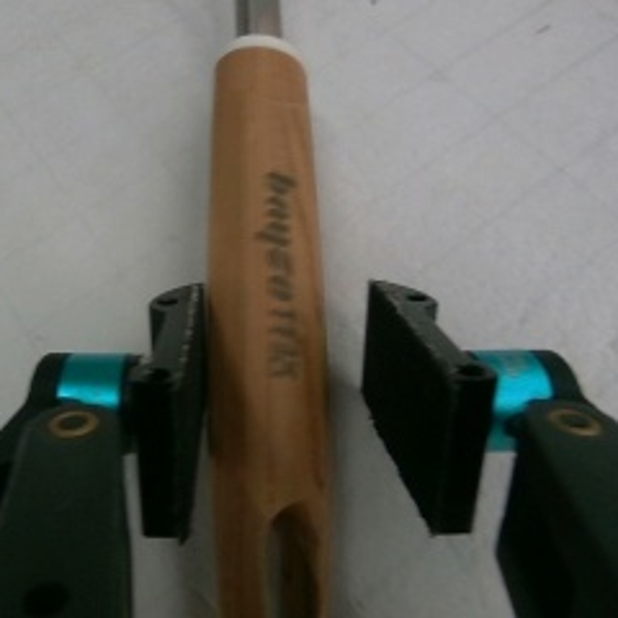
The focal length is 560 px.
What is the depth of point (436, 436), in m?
0.070
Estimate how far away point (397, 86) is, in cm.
13.9
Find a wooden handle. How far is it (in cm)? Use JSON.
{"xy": [269, 361], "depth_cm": 8.6}
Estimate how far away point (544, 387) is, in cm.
7.2
